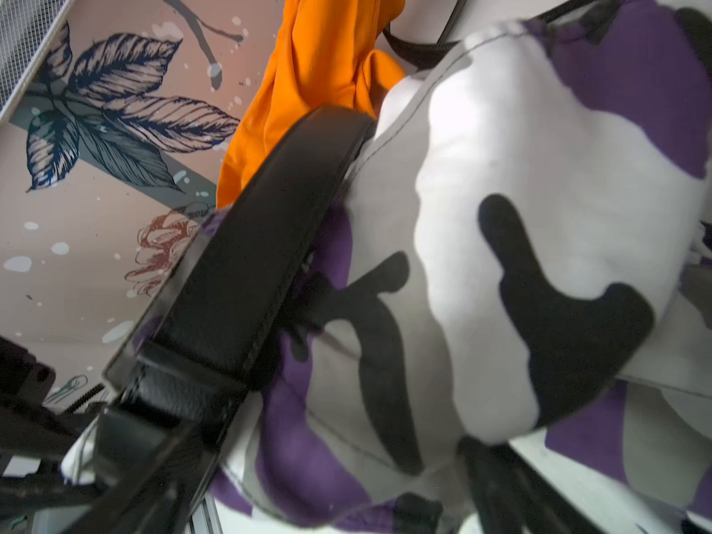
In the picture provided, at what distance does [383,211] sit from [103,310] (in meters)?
0.716

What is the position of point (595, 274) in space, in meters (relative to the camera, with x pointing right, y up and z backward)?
(0.073, -0.002, -0.099)

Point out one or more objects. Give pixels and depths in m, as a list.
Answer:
- black belt (240,258): 0.109 m
- camouflage trousers (485,185): 0.099 m

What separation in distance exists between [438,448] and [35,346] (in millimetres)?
786

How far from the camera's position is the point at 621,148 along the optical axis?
0.105 m

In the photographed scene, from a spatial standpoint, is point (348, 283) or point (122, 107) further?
point (122, 107)

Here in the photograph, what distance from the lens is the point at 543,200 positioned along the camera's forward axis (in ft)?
0.329

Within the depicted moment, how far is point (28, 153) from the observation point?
1.386ft

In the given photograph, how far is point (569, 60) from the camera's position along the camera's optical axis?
0.108 meters

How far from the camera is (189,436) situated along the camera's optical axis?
3.24 inches

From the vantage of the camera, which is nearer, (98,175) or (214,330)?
(214,330)

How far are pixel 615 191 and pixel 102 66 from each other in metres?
0.643

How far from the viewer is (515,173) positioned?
9.9 cm

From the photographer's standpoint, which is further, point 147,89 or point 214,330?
point 147,89

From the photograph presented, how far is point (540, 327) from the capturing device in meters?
0.096

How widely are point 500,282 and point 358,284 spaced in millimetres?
45

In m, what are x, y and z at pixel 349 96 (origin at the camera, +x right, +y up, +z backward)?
(-0.009, 0.186, -0.348)

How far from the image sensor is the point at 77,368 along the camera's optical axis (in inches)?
23.40
